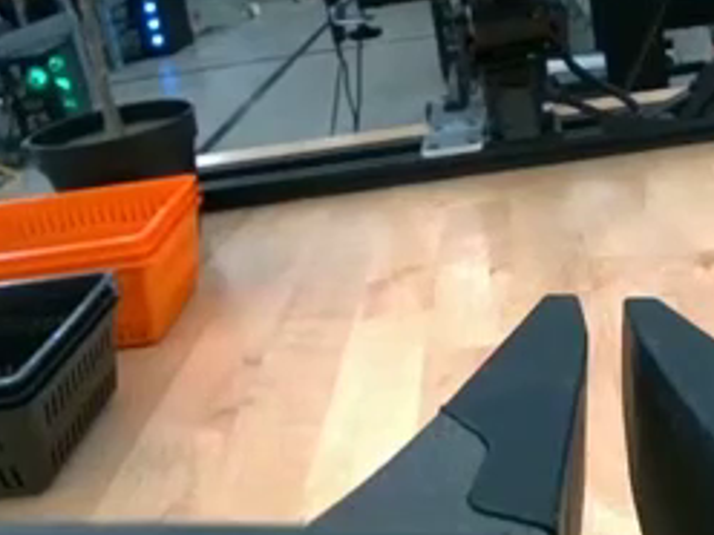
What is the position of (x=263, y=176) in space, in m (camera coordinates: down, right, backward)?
(-0.078, -0.076, -0.813)

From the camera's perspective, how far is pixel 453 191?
739 millimetres

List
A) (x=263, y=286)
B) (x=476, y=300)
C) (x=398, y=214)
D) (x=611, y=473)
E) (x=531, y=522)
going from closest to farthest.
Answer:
(x=531, y=522) → (x=611, y=473) → (x=476, y=300) → (x=263, y=286) → (x=398, y=214)

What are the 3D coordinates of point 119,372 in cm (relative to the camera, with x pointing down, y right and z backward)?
(5.9, -13.2, -56.9)

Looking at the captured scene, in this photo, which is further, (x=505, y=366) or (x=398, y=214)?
(x=398, y=214)

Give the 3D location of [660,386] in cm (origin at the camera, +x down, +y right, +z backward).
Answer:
(1.1, 2.7, -8.2)

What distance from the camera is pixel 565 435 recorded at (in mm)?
73

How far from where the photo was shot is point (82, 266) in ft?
1.84

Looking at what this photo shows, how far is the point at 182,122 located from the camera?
0.71 meters

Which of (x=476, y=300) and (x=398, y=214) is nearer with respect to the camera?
(x=476, y=300)

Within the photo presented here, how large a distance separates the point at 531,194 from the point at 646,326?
616mm

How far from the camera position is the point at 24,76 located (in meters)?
4.16

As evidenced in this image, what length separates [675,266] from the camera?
53.7cm

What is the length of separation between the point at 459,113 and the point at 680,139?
206 millimetres

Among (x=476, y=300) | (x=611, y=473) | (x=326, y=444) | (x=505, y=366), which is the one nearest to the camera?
(x=505, y=366)

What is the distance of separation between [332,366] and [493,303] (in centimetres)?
10.1

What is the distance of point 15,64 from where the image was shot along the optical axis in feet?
13.57

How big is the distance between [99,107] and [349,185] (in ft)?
0.66

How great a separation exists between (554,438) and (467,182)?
2.244 feet

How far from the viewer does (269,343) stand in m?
0.56

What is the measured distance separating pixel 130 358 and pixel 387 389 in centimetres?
17.6

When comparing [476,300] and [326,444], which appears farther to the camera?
[476,300]

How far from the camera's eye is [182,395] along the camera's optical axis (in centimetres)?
52.7
